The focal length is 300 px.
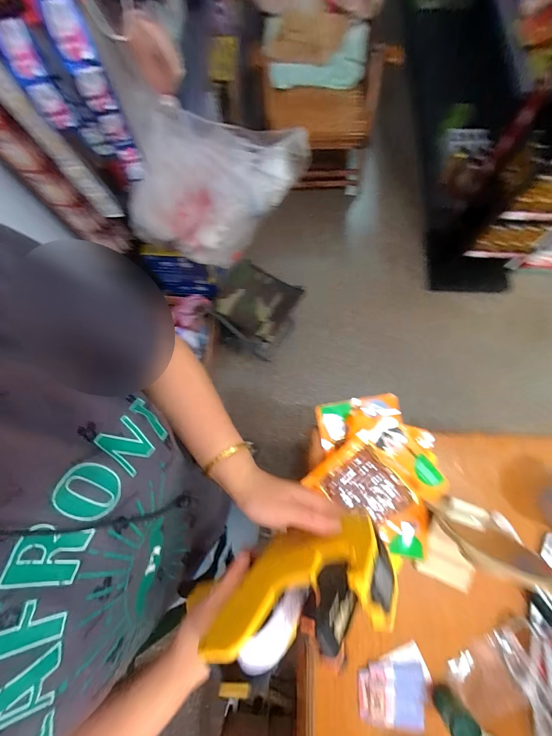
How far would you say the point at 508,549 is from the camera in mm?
460

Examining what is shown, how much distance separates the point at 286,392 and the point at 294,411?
0.091 m

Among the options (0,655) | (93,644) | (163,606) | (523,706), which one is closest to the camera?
(0,655)

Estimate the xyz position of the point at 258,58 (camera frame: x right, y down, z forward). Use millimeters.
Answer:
(-70, -1211, 1163)

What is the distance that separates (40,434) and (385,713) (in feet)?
2.131

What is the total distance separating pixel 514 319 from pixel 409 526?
194.8 cm

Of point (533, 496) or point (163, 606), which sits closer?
point (163, 606)

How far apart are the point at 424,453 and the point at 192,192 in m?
0.745

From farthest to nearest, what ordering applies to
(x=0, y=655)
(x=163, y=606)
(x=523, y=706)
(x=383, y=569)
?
(x=523, y=706) → (x=163, y=606) → (x=383, y=569) → (x=0, y=655)

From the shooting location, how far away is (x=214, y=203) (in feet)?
2.348

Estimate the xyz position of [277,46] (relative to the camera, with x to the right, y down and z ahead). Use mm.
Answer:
(5, -1336, 1235)

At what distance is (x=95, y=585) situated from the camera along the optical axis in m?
0.204

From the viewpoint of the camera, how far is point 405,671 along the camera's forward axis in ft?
1.562

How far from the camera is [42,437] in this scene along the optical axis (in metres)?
0.182

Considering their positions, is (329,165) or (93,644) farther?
(329,165)

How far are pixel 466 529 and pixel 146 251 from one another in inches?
41.65

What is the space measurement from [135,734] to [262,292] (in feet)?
3.514

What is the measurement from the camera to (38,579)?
178 mm

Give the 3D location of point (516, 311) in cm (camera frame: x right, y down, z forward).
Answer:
(147.5, -34.6, 182.5)

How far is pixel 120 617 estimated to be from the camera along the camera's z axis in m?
0.218

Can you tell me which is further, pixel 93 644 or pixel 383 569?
pixel 383 569

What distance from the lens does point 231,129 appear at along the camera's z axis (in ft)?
2.218

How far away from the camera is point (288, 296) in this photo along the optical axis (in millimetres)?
1135
